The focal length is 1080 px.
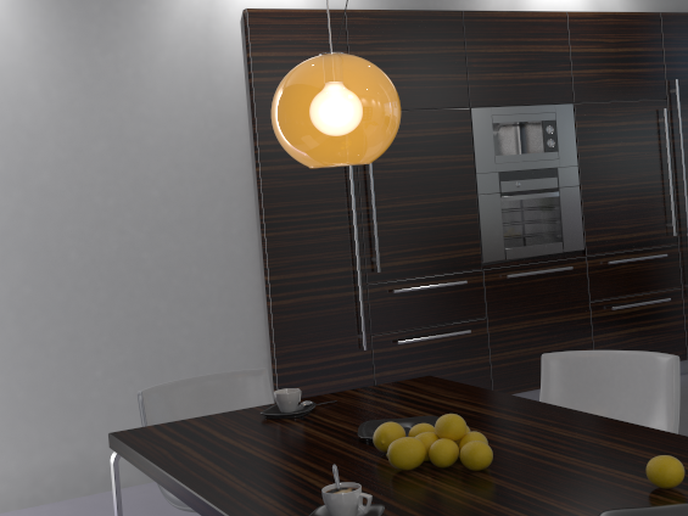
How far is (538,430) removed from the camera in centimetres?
287

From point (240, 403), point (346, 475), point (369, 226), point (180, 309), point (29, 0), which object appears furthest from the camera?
point (369, 226)

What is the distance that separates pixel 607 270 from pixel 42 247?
3.57 meters

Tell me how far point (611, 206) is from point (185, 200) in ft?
9.42

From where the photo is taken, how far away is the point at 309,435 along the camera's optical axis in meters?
3.07

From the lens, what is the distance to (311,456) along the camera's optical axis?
9.24ft

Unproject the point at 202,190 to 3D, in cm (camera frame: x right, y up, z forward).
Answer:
(-77, 37, 592)

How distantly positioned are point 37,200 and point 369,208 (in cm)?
185

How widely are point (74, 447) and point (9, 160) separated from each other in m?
1.50

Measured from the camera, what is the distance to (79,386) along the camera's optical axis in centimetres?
567

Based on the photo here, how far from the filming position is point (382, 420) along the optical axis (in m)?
3.09

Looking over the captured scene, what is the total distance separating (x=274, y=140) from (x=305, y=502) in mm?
3808

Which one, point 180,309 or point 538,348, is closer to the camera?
point 180,309

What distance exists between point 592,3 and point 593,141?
3.08ft

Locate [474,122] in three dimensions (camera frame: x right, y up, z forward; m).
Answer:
(0.80, 0.84, 6.58)

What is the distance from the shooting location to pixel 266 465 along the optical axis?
277 cm

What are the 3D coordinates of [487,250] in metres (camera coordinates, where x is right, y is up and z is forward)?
(0.89, 0.05, 6.64)

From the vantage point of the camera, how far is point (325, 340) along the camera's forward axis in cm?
618

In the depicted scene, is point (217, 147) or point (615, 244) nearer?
point (217, 147)

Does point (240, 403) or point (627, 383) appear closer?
point (627, 383)

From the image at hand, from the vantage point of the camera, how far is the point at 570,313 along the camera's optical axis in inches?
272

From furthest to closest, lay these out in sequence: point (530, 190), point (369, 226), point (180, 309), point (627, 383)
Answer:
point (530, 190), point (369, 226), point (180, 309), point (627, 383)

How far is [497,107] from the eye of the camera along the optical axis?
665cm
